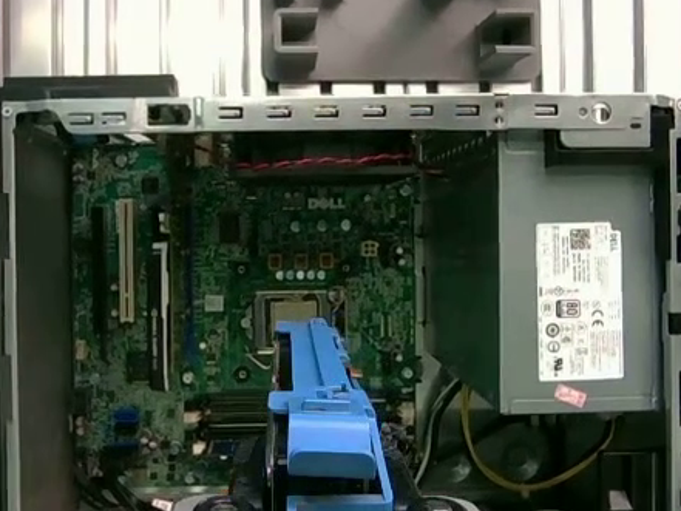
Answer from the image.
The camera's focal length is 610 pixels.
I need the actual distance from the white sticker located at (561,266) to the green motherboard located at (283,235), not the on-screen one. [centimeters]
19.3 cm
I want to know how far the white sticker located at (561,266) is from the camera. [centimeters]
31.2 cm
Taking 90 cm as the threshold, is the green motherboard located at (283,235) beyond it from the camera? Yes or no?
no
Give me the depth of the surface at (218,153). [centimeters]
41.5 cm
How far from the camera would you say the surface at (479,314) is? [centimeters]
33.8 cm
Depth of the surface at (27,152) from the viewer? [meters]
0.296 m
